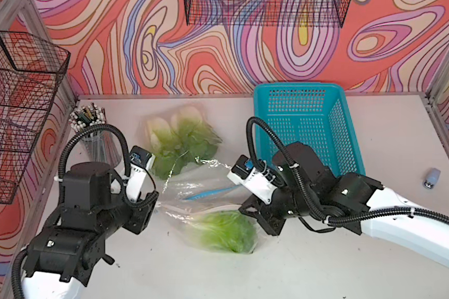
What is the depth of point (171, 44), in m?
1.12
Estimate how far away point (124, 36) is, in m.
1.10
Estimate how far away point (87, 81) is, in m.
1.22
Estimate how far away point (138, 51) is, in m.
1.14
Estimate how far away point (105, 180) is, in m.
0.56
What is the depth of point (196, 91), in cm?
125.7
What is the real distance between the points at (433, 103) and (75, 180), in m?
1.16
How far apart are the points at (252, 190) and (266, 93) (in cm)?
51.3
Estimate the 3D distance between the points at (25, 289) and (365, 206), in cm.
45.5
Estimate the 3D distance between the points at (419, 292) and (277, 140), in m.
0.56
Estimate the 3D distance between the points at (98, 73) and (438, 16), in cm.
101.6
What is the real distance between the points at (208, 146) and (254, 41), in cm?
34.3
